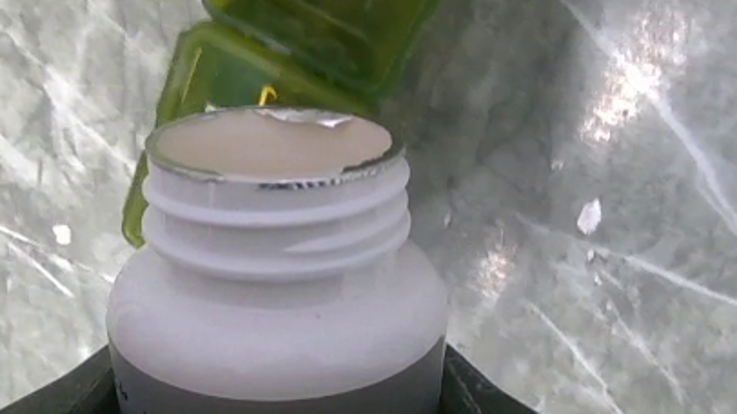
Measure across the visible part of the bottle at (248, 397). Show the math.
Physical size ≈ 4.5 cm
Edge pixels: (118, 397), (436, 397)
Size in the image = 436 - 118 = 318 px
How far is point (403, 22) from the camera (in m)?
0.131
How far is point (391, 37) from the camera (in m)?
0.134
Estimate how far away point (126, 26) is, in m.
0.162
